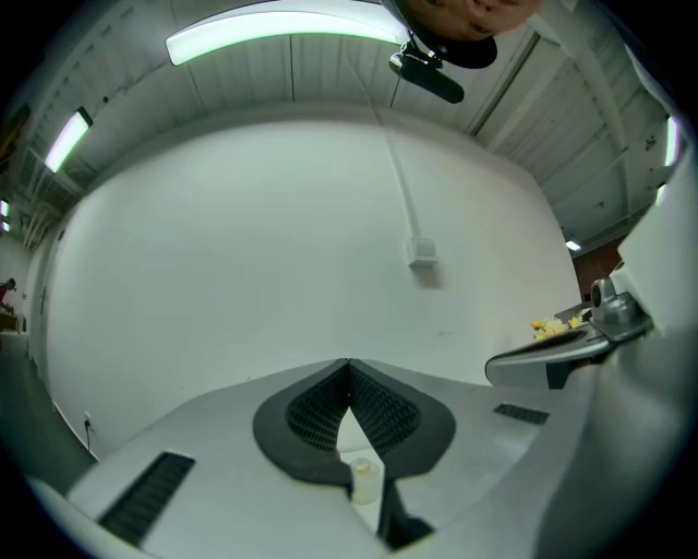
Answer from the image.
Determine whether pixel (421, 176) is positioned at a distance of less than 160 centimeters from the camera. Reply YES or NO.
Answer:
YES.
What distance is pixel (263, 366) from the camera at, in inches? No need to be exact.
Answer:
Approximately 15 inches.
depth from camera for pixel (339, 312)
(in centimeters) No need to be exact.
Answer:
Approximately 45 centimeters.
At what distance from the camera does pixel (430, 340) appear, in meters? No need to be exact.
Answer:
Approximately 0.45 meters.
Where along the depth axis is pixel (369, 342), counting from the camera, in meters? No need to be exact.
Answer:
Approximately 0.43 meters.
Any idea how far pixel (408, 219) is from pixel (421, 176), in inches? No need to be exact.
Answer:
Approximately 12 inches.
